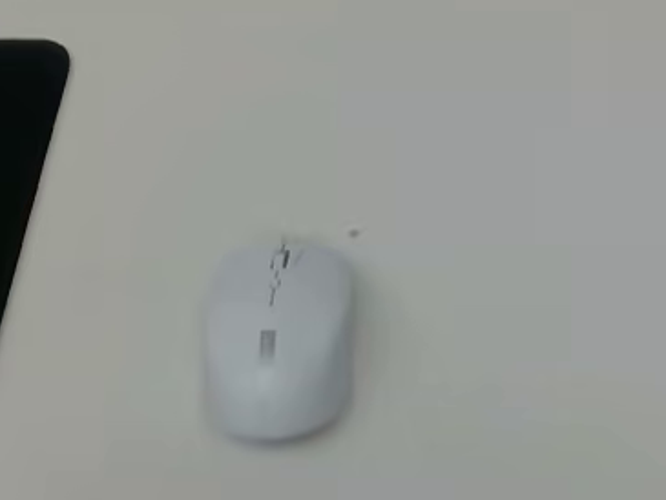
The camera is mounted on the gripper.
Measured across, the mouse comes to 2.2 inches.
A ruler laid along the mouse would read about 3.3 inches.
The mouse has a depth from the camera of 16.9 inches.
